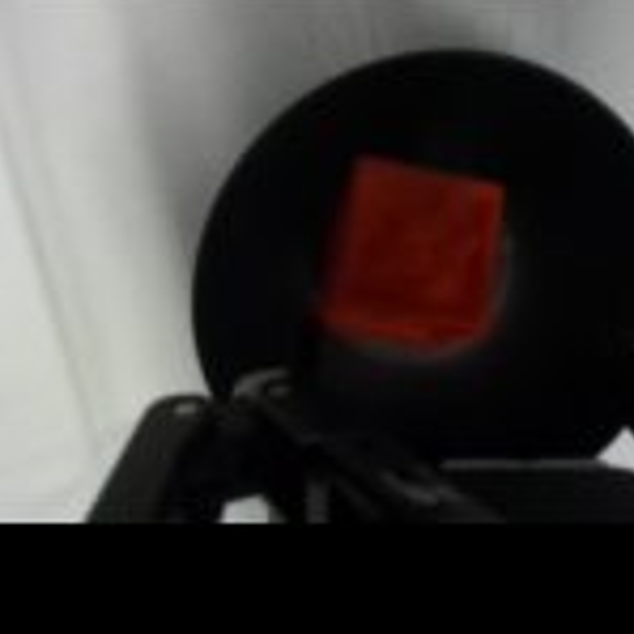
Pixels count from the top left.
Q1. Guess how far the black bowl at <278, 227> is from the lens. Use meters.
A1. 0.200 m

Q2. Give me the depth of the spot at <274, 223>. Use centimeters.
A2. 19.7 cm

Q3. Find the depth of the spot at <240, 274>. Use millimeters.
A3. 194 mm

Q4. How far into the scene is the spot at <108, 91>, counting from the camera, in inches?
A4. 8.4 in

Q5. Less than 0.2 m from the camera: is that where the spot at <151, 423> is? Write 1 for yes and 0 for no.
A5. 1

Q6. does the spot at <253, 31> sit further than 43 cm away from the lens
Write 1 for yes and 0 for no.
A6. 0

